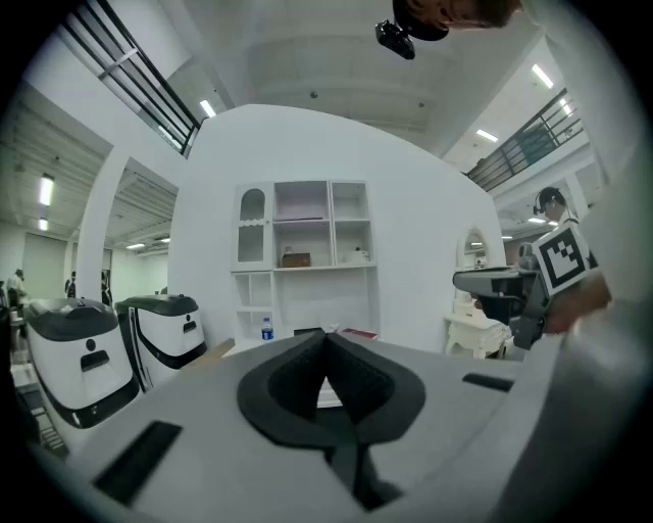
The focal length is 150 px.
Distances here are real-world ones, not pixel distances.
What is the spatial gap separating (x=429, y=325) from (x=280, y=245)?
1.483m

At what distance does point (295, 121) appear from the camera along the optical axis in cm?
152.4

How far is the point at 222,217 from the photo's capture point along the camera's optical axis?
1.352 metres

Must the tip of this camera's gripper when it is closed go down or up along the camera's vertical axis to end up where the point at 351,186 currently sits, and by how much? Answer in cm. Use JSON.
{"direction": "up", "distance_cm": 61.8}

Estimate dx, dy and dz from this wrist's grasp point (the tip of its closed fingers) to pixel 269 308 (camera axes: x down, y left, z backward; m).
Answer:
(0.275, 0.364, -0.818)

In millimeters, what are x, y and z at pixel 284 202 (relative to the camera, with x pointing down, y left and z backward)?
(-472, 351, -1245)

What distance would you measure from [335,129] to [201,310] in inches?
95.98

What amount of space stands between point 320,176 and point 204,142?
1.879 metres

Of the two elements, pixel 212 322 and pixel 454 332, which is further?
pixel 212 322

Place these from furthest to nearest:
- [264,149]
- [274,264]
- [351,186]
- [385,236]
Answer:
1. [264,149]
2. [385,236]
3. [351,186]
4. [274,264]

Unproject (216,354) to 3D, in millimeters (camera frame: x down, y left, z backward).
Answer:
(661, 738, -813)

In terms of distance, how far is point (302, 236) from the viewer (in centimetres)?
125.1

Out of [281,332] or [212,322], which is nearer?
[281,332]

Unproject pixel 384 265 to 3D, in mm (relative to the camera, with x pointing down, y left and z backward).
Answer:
(60, -496, -1245)

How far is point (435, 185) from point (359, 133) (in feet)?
3.433

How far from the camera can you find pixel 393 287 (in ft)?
4.002

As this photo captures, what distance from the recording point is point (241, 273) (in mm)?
948

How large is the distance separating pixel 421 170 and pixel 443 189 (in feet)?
1.057

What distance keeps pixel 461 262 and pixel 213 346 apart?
2.545 metres

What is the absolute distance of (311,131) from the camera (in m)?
1.486

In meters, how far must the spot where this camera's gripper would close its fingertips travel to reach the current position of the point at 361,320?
1.221

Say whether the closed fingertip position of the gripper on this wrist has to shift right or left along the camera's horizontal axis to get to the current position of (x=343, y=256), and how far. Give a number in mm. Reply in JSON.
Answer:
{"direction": "right", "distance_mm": 136}

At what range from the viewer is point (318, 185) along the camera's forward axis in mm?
1118

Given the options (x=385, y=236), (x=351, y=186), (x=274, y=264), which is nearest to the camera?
(x=274, y=264)

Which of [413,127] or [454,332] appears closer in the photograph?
[454,332]

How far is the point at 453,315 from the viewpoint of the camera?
112.7cm

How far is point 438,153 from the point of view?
124.00 inches
